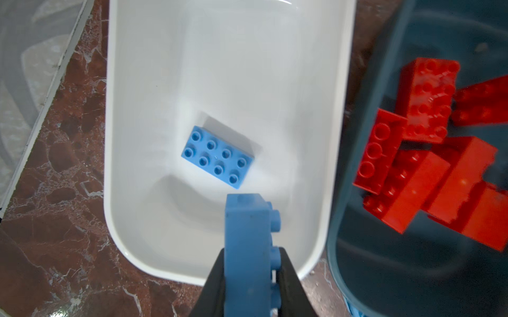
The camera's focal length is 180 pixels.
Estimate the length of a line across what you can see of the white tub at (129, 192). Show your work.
Actual span: about 16.2 cm
Edge pixels: (105, 138), (338, 144)
Apparent span = sqrt((338 - 105)^2 + (144 - 138)^2) = 233 px
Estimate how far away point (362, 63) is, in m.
0.171
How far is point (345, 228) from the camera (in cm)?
17.7
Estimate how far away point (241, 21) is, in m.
0.174
